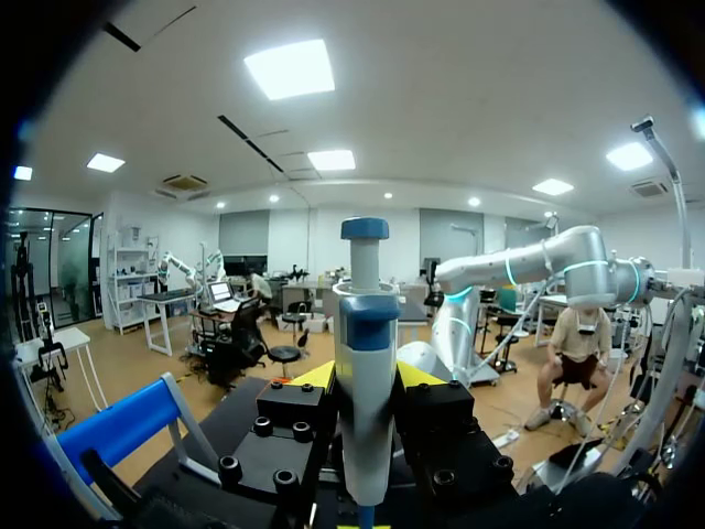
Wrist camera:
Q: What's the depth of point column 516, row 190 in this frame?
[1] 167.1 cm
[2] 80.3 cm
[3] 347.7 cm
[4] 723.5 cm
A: [3] 347.7 cm
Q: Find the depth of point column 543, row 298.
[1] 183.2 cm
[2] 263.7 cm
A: [2] 263.7 cm
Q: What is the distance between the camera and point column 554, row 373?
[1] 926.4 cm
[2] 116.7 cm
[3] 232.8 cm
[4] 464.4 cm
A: [2] 116.7 cm
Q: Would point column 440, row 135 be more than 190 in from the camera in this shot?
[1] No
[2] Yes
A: [1] No
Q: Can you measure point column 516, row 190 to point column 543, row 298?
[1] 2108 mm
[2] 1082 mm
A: [1] 2108 mm
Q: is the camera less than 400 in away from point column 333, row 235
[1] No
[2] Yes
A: [2] Yes
